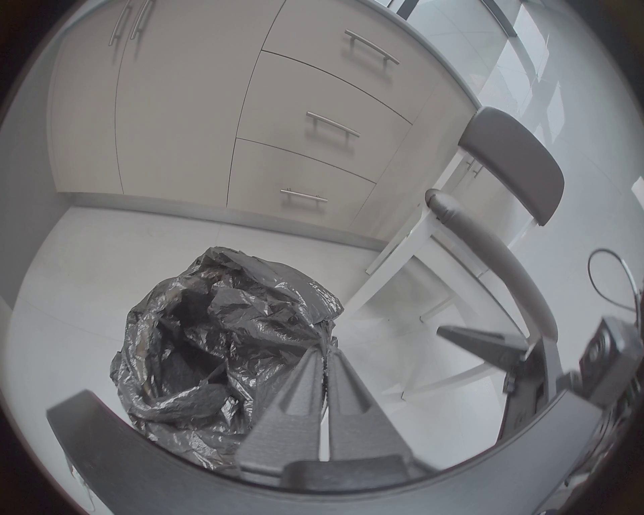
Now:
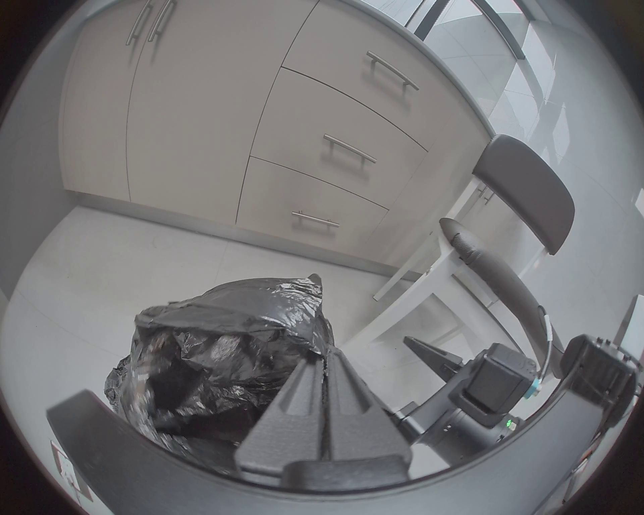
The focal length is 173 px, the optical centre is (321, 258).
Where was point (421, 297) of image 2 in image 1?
[404, 259]
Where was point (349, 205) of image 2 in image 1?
[336, 180]
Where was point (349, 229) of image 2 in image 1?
[337, 204]
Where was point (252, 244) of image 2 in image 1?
[245, 225]
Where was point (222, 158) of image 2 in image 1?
[209, 142]
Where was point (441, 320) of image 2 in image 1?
[434, 292]
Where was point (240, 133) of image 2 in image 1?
[225, 117]
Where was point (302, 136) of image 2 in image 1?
[286, 115]
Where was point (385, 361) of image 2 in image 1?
[379, 331]
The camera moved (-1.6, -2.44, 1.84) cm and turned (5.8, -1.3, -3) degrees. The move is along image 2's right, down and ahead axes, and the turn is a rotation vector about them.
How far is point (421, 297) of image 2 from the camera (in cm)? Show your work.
Same point in image 1: (404, 259)
Lens distortion: too large to triangulate
Depth ≈ 24.5 cm
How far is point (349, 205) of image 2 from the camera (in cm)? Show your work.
Same point in image 1: (336, 180)
Lens distortion: small
Without the rotation = (336, 180) rotated by (-5.8, 1.3, 3) degrees = (343, 201)
Parallax in x = 343 − 349 = -6 px, too small to triangulate
Depth ≈ 52.1 cm
